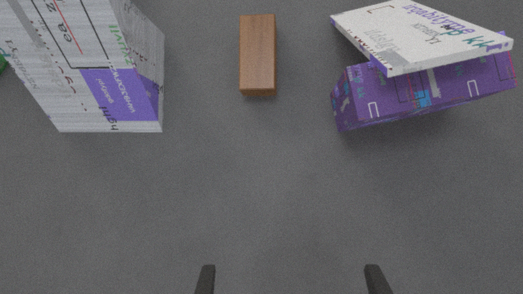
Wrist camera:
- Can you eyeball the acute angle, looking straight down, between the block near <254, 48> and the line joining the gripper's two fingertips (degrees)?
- 90°
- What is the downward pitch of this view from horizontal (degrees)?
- 84°
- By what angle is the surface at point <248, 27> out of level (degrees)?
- 0°
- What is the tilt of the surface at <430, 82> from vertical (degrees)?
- 90°
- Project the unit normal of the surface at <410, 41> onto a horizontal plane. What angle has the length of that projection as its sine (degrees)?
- 54°
